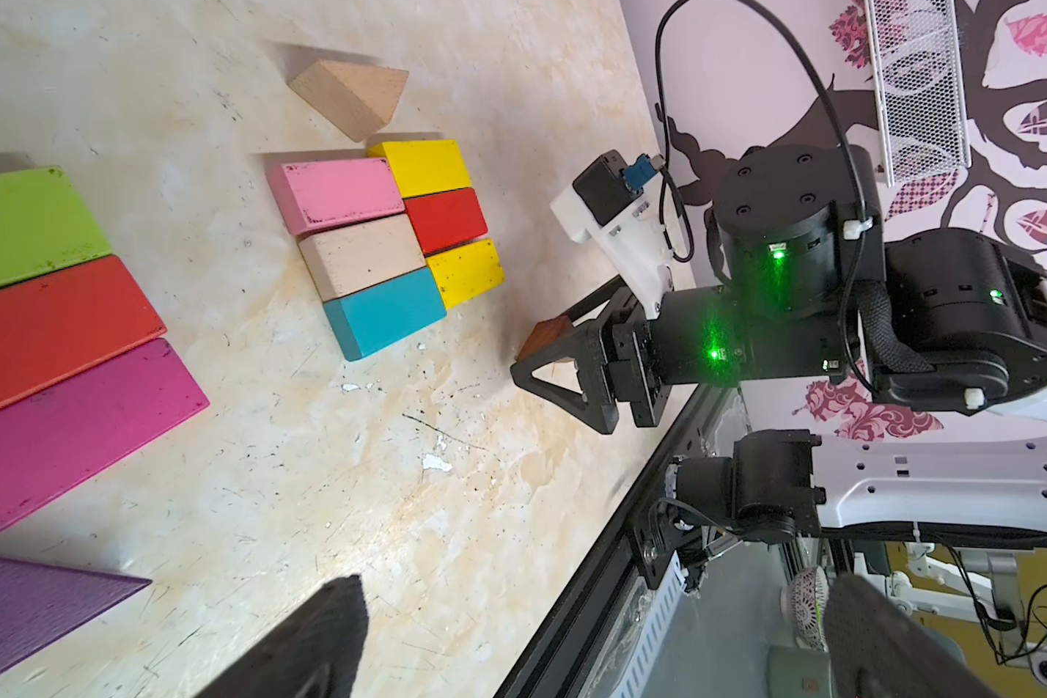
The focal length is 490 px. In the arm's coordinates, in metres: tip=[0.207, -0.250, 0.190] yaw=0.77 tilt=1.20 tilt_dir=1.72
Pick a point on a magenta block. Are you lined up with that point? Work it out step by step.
Magenta block: at (64, 424)
Going straight down, the gripper lands at: (202, 578)
Gap right in the picture ≈ -0.055 m
Gap up in the picture ≈ 0.044 m
Picture right, in the arm's axes = (cos(yaw), sin(yaw)) = (cos(0.77), sin(0.77)) = (0.718, 0.696)
Picture up, in the arm's axes = (-sin(yaw), cos(yaw)) = (-0.696, 0.718)
Move = gap right × picture right + gap up × picture up = -0.055 × (0.718, 0.696) + 0.044 × (-0.696, 0.718) = (-0.070, -0.007) m
New position = tip + move = (0.207, -0.250) + (-0.070, -0.007) = (0.137, -0.257) m
Length of the move = √((-0.070)² + (-0.007)²) = 0.070 m
Lined up (within 0.02 m)? 0.070 ≥ 0.02, so no
